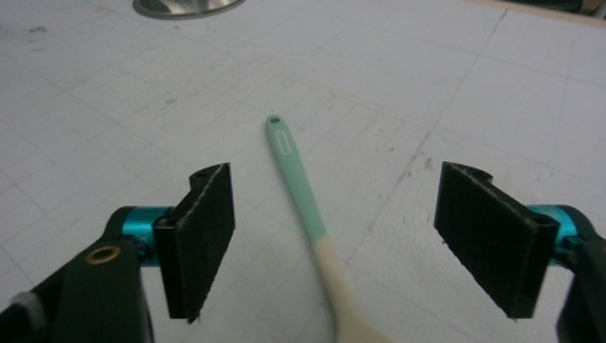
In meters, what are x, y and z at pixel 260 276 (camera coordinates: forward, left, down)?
(0.150, 0.020, 0.051)

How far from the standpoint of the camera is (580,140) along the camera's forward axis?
0.209 m

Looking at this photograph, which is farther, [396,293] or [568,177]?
[568,177]

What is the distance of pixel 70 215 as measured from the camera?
17.6 cm

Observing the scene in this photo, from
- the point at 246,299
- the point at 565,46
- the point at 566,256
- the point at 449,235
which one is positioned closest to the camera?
the point at 566,256

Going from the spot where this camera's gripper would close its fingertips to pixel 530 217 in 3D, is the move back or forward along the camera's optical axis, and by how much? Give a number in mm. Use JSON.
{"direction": "back", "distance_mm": 45}

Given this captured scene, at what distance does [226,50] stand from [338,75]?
4.54 inches

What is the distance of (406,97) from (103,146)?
8.90 inches

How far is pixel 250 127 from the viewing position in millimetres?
224

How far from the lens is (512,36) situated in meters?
0.315

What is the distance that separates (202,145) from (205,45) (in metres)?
0.152

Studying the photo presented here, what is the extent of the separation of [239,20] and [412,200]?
0.948 feet

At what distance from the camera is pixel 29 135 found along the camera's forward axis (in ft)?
0.734

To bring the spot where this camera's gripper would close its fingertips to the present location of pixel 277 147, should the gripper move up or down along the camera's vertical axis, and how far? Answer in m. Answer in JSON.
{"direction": "up", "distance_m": 0.022}

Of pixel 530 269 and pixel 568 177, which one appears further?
pixel 568 177

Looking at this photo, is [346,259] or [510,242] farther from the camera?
[346,259]

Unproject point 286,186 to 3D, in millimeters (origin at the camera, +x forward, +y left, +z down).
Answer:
(187, 10, 9)

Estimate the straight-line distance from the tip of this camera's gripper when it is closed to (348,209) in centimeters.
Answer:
6.6

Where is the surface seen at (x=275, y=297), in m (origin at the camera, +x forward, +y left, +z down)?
(0.142, 0.013, 0.058)

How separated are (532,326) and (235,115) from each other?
8.32 inches

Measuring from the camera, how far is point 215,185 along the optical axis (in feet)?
0.286

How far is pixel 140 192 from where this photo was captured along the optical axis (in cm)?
18.6

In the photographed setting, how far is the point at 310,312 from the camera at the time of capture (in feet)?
0.452

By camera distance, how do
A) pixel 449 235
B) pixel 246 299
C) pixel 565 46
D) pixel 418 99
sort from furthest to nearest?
pixel 565 46, pixel 418 99, pixel 246 299, pixel 449 235

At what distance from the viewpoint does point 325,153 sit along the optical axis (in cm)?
20.5

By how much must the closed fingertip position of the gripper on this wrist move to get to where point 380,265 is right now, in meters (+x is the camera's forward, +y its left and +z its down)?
(0.040, -0.030, 0.040)

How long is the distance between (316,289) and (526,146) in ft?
0.563
